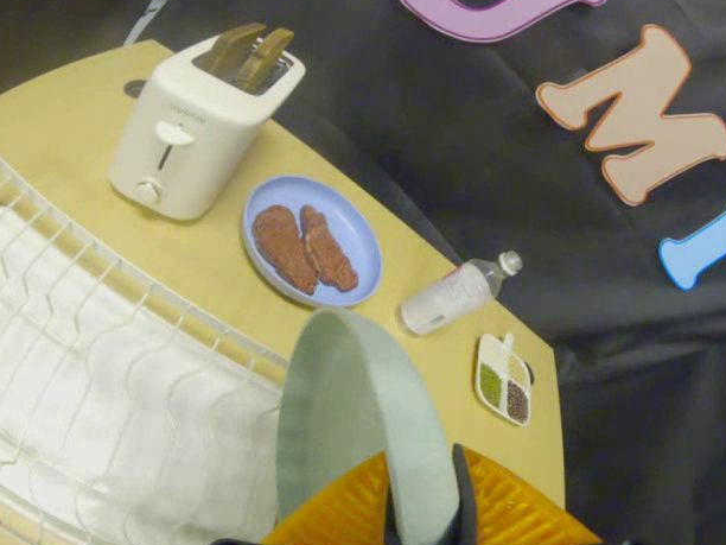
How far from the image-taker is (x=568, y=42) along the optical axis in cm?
45.3

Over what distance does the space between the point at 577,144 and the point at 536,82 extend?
0.148m

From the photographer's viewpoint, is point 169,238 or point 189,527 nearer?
point 189,527

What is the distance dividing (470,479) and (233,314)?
0.322 metres

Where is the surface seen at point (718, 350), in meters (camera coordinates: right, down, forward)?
(0.962, 0.232, 0.714)

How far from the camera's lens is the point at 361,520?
0.086 metres

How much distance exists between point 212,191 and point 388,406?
1.134 feet

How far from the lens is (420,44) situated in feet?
1.762

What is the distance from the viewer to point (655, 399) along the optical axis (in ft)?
2.560

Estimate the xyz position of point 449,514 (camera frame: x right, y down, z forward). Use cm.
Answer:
(2.0, 7.6, 8.5)

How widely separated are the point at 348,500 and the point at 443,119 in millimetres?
673

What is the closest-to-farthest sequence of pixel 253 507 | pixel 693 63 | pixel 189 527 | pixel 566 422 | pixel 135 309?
pixel 189 527
pixel 253 507
pixel 135 309
pixel 693 63
pixel 566 422

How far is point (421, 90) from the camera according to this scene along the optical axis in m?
0.601

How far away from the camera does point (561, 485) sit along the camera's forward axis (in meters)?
0.547

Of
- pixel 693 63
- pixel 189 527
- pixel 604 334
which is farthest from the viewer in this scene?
pixel 604 334

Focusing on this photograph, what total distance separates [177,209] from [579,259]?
73.5 centimetres

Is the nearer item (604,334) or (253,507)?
(253,507)

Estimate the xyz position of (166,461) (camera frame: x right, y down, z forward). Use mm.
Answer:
(-161, 158, 239)

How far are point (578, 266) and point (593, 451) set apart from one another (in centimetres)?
60.8

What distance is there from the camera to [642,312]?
0.736 metres

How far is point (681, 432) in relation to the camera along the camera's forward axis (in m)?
0.665

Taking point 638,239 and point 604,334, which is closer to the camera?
point 638,239

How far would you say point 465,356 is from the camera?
0.575 meters
